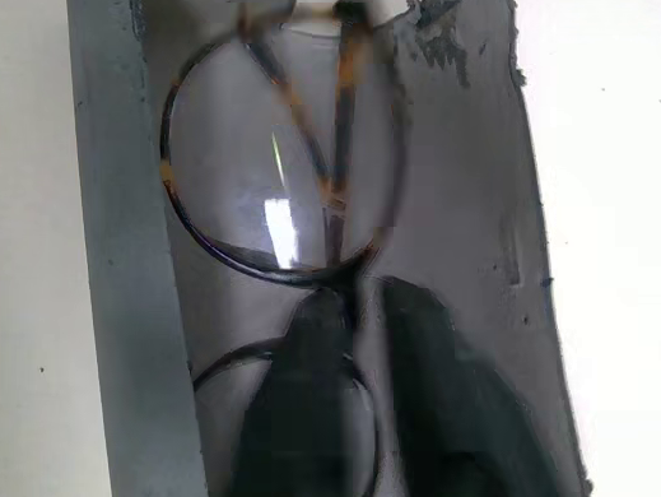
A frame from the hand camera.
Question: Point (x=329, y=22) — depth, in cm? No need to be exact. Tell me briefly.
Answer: It's roughly 15 centimeters from the lens.

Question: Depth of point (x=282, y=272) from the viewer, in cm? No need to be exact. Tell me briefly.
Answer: Somewhere near 12 centimeters.

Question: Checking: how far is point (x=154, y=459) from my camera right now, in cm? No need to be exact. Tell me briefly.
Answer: That's 8 centimeters.

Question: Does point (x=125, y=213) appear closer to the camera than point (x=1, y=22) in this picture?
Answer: Yep.

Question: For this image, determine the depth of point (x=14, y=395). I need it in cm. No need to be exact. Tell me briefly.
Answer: About 11 centimeters.

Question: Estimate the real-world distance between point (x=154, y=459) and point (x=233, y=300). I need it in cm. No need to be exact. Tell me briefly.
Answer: Looks like 5 centimeters.

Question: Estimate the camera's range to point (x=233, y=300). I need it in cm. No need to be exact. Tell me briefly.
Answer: About 12 centimeters from the camera.

